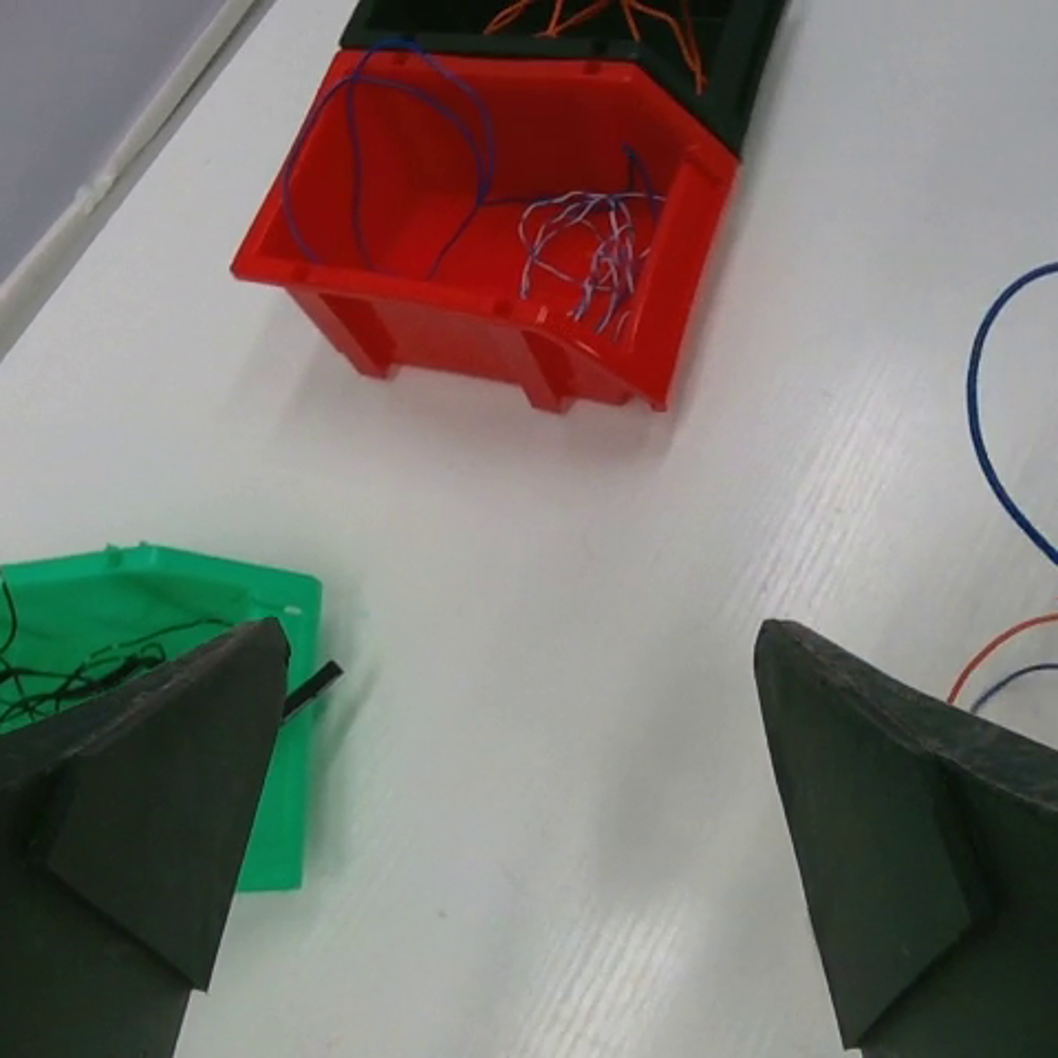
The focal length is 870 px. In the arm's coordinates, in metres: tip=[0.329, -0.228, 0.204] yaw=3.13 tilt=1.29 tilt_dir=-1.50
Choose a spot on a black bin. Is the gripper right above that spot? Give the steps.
Black bin: at (735, 31)
Where the gripper would land: (671, 771)
Gap right in the image ≈ 0.052 m
Gap up in the image ≈ 0.308 m
Image right, in the arm's axes = (cos(yaw), sin(yaw)) = (cos(3.13), sin(3.13)) = (-1.000, 0.012)
Image up, in the arm's axes = (-sin(yaw), cos(yaw)) = (-0.012, -1.000)
Move = gap right · image right + gap up · image up = 0.052 · (-1.000, 0.012) + 0.308 · (-0.012, -1.000) = (-0.056, -0.307) m
New position = tip + move = (0.329, -0.228) + (-0.056, -0.307) = (0.273, -0.535) m
Length of the move = √((-0.056)² + (-0.307)²) = 0.312 m
Lined up (within 0.02 m)? 0.312 ≥ 0.02, so no
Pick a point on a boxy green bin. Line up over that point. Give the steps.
Boxy green bin: at (84, 605)
Where the gripper would land: (671, 771)
Gap right in the image ≈ -0.229 m
Gap up in the image ≈ 0.067 m
Image right, in the arm's axes = (cos(yaw), sin(yaw)) = (cos(3.13), sin(3.13)) = (-1.000, 0.012)
Image up, in the arm's axes = (-sin(yaw), cos(yaw)) = (-0.012, -1.000)
Move = gap right · image right + gap up · image up = -0.229 · (-1.000, 0.012) + 0.067 · (-0.012, -1.000) = (0.228, -0.070) m
New position = tip + move = (0.329, -0.228) + (0.228, -0.070) = (0.557, -0.298) m
Length of the move = √(0.228² + (-0.070)²) = 0.239 m
Lined up already (within 0.02 m)? 0.239 ≥ 0.02, so no
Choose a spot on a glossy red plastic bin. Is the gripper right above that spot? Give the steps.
Glossy red plastic bin: at (569, 120)
Where the gripper would land: (671, 771)
Gap right in the image ≈ -0.019 m
Gap up in the image ≈ 0.256 m
Image right, in the arm's axes = (cos(yaw), sin(yaw)) = (cos(3.13), sin(3.13)) = (-1.000, 0.012)
Image up, in the arm's axes = (-sin(yaw), cos(yaw)) = (-0.012, -1.000)
Move = gap right · image right + gap up · image up = -0.019 · (-1.000, 0.012) + 0.256 · (-0.012, -1.000) = (0.016, -0.256) m
New position = tip + move = (0.329, -0.228) + (0.016, -0.256) = (0.345, -0.484) m
Length of the move = √(0.016² + (-0.256)²) = 0.256 m
Lined up (within 0.02 m)? 0.256 ≥ 0.02, so no
